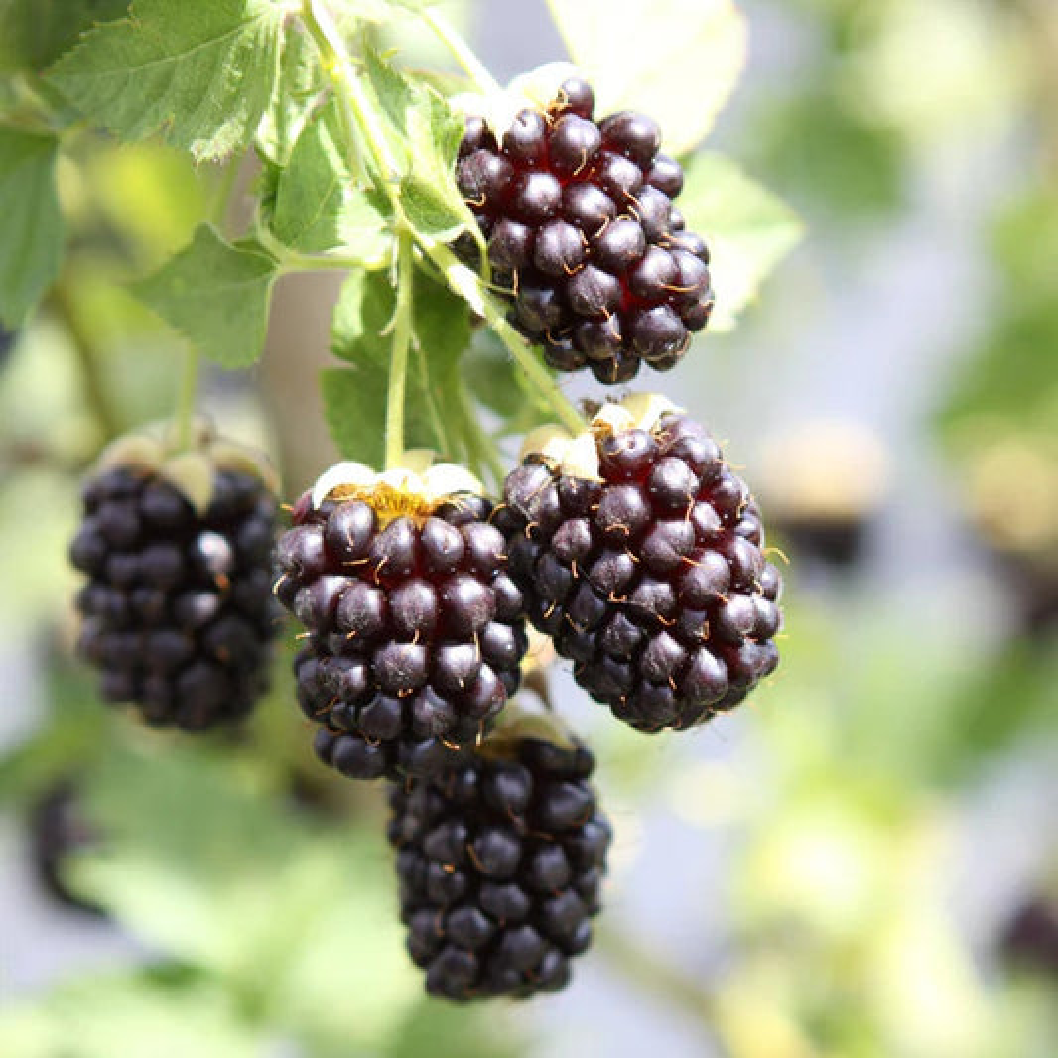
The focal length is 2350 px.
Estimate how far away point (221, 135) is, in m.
0.21
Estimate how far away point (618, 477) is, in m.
0.21
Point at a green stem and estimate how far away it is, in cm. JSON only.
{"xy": [399, 356], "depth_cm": 21.3}
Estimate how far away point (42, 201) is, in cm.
24.7
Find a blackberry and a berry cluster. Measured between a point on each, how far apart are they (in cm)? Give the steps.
Blackberry: pixel (644, 564), depth ≈ 20.9 cm
Berry cluster: pixel (469, 570), depth ≈ 20.8 cm
Gap across the image ≈ 1.6 cm
Depth gap = 20.9 − 20.8 = 0.1 cm
Distance = √(gap across the image² + depth gap²) = √(1.6² + 0.1²) = 1.6 cm
